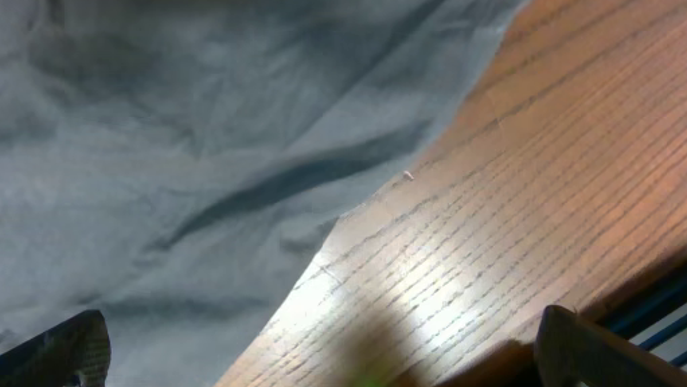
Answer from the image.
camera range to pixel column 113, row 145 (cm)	18
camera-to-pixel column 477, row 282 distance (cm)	22
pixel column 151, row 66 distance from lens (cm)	17
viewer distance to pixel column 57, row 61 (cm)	17
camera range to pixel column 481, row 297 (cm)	23
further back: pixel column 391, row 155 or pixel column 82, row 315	pixel column 391, row 155
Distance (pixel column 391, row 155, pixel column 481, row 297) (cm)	9
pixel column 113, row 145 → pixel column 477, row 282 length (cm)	18
